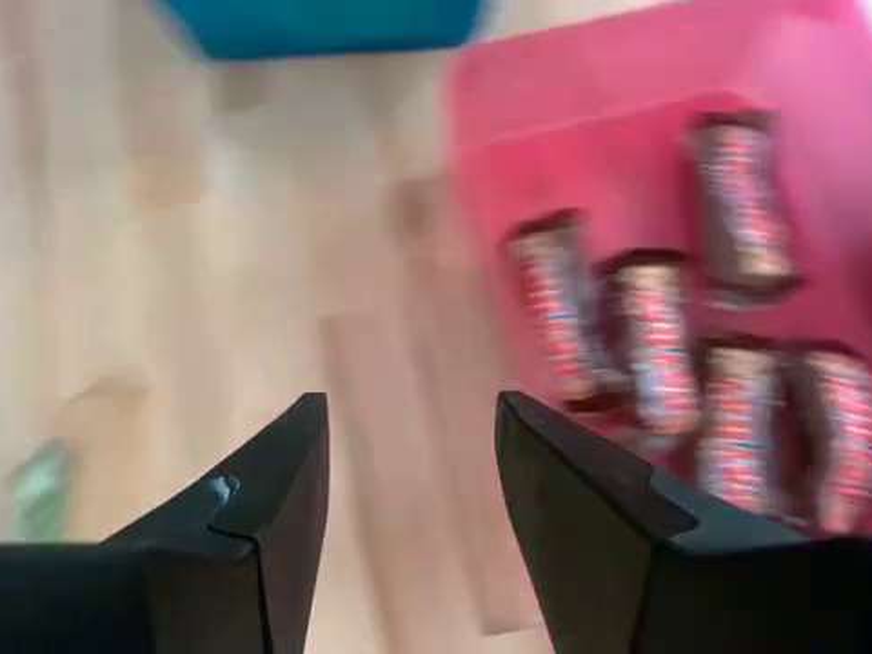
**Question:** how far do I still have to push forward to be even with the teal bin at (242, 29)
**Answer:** 249 millimetres

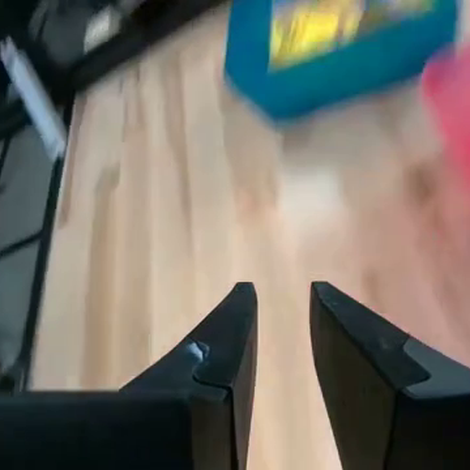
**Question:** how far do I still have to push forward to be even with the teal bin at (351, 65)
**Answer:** 257 millimetres

